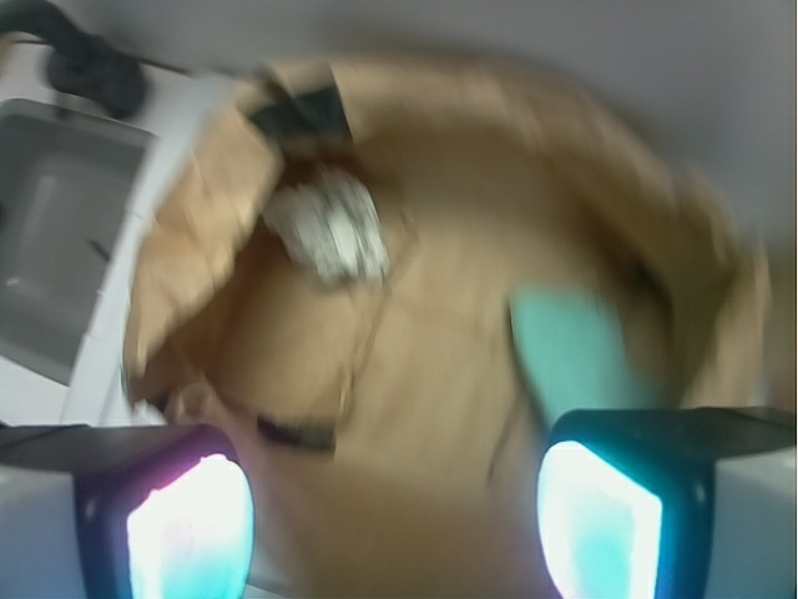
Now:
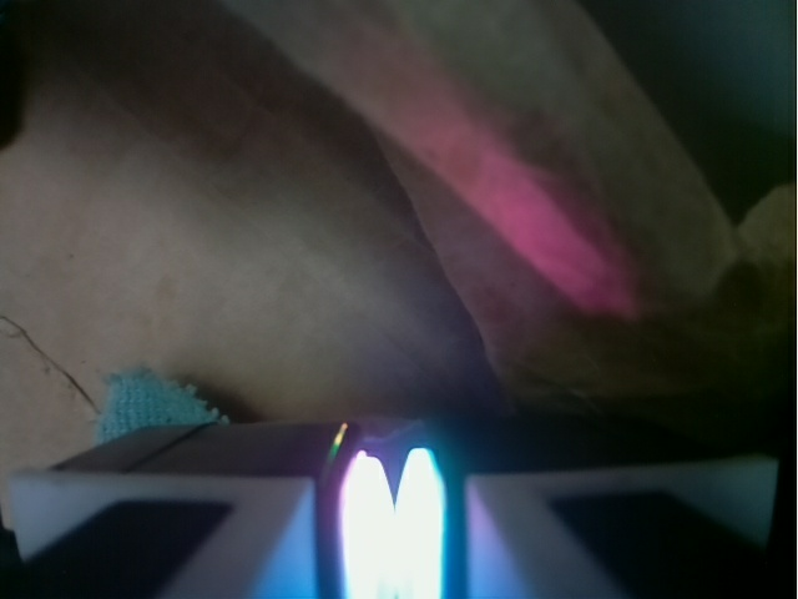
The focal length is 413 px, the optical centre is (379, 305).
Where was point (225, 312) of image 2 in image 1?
[516, 276]
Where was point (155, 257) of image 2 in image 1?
[485, 267]
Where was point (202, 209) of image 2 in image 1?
[495, 244]
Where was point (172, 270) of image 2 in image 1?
[493, 269]
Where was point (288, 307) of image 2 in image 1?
[536, 265]
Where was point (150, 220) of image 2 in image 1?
[478, 255]
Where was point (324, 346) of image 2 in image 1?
[554, 274]
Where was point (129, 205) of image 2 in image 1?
[469, 253]
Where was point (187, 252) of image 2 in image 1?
[495, 261]
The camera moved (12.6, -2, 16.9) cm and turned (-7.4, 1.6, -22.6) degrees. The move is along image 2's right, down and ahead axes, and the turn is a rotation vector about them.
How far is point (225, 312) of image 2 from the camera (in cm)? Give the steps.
In image 1: (516, 276)
Lens distortion: small
With the camera's turn undone = (516, 276) rotated by (7.4, -1.6, 22.6) degrees = (516, 277)
Shift in x = 516 - 225 = 291 px
Pixels from centre = 516 - 379 = 137 px
Depth = (focal length · move right - pixels from centre · move ahead) / shift = (413 · 12.6 - 137 · 16.9) / 291 = (5203.8 - 2315.3) / 291 = 2888.5 / 291 = 9.9 cm
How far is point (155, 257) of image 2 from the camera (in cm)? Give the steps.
In image 1: (485, 267)
Lens distortion: small
With the camera's turn undone = (485, 267) rotated by (7.4, -1.6, 22.6) degrees = (491, 256)
Shift in x = 491 - 155 = 336 px
Pixels from centre = 491 - 379 = 112 px
Depth = (focal length · move right - pixels from centre · move ahead) / shift = (413 · 12.6 - 112 · 16.9) / 336 = (5203.8 - 1892.8) / 336 = 3311 / 336 = 9.9 cm
